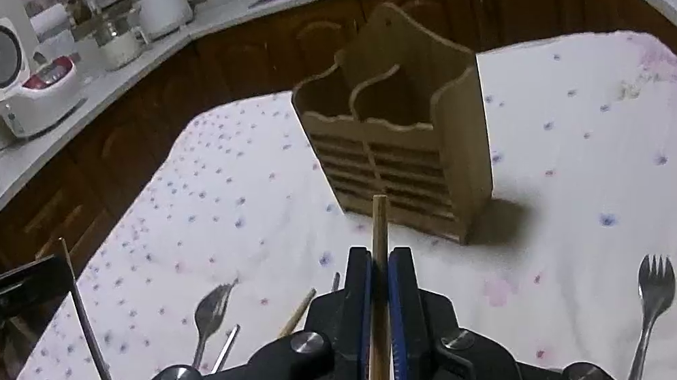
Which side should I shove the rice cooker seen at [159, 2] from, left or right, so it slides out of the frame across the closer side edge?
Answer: right
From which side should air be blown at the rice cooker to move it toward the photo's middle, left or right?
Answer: left
